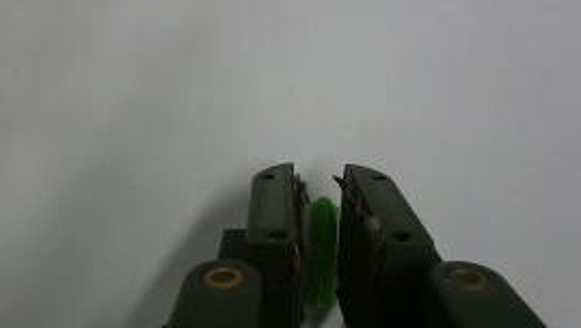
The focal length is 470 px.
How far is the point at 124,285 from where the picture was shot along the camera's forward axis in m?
0.097

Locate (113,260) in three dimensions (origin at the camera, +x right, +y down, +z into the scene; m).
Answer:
(-0.038, 0.021, 0.099)

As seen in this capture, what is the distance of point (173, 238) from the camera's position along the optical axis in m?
0.103

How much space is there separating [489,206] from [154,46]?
0.095 m

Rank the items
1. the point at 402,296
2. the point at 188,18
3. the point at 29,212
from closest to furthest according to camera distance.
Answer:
the point at 402,296 → the point at 29,212 → the point at 188,18

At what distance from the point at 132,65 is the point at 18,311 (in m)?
0.061

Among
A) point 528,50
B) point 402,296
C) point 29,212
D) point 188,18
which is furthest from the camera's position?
point 528,50

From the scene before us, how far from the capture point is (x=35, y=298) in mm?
93

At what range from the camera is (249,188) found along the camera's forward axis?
111 mm

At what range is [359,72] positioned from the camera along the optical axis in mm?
127

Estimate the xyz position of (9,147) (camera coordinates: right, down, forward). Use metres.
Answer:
(-0.062, -0.004, 0.102)

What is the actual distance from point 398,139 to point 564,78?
0.059m

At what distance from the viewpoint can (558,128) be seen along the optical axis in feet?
0.446

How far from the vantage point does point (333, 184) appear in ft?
0.378

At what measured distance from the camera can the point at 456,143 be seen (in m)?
0.127

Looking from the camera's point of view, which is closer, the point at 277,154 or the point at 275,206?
the point at 275,206

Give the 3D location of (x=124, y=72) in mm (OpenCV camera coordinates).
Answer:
(-40, -22, 113)

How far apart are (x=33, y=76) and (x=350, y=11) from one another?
8.3 centimetres

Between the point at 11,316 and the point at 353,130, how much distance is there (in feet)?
0.288

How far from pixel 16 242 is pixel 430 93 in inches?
4.25

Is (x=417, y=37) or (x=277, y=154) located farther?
(x=417, y=37)

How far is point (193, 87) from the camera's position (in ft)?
0.379

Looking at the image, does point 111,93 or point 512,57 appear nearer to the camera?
point 111,93
